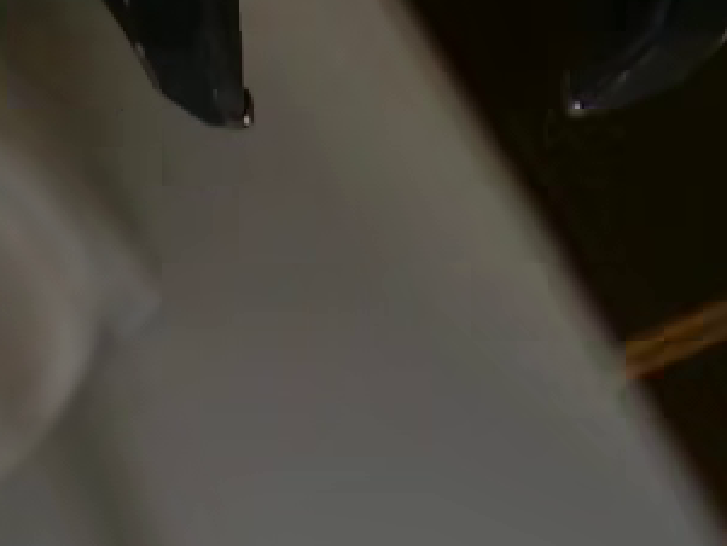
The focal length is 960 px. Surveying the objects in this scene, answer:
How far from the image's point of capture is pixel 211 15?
0.271 ft

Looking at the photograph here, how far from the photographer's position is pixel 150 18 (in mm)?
80

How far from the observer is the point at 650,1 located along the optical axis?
82 mm

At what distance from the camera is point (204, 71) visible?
0.294ft
